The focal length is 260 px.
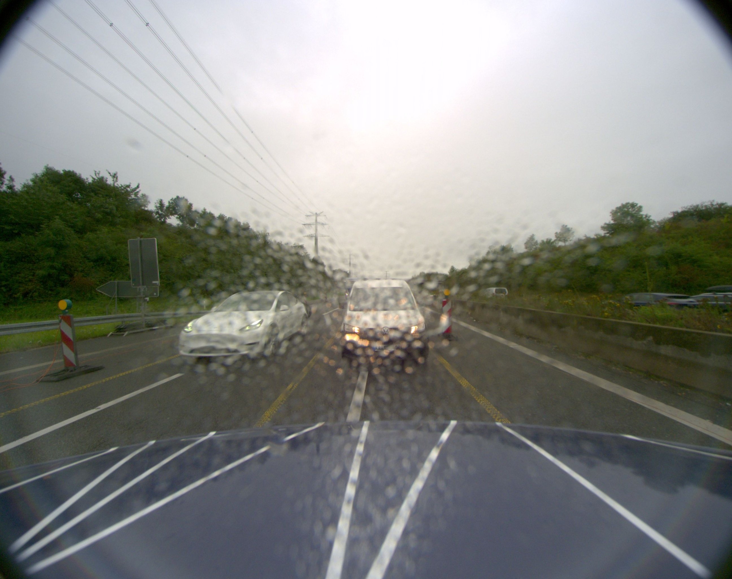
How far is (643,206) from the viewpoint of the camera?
5248 cm

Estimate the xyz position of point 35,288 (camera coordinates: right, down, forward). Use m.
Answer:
(-26.42, -0.28, 20.43)

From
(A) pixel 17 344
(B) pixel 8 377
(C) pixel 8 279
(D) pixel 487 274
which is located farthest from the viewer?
(D) pixel 487 274

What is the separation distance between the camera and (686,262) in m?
37.3

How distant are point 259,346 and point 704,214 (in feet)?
296

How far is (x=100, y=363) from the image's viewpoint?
6547 mm

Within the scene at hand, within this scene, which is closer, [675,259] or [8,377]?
[8,377]

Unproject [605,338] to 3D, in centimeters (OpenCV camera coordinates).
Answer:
(470, 90, 507)

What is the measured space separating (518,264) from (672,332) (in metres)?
66.2

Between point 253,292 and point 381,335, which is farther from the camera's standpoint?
point 253,292

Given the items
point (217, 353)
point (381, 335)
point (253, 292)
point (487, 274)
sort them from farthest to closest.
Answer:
point (487, 274)
point (253, 292)
point (217, 353)
point (381, 335)

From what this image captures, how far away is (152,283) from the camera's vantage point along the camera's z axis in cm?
1077

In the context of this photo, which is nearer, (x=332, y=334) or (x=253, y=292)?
(x=332, y=334)

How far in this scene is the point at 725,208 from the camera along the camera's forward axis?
5498 cm

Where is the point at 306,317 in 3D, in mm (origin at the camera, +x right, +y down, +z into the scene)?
(-2178, 900, 9176)

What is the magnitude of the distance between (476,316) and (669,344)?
8082 mm

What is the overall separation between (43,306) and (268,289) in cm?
2306

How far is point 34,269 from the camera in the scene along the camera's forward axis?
2151 centimetres

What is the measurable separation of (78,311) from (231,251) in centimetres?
2348

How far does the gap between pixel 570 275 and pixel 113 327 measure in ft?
198

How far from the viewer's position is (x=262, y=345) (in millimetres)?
5545

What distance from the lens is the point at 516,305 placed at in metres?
9.59

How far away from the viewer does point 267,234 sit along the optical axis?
7227cm
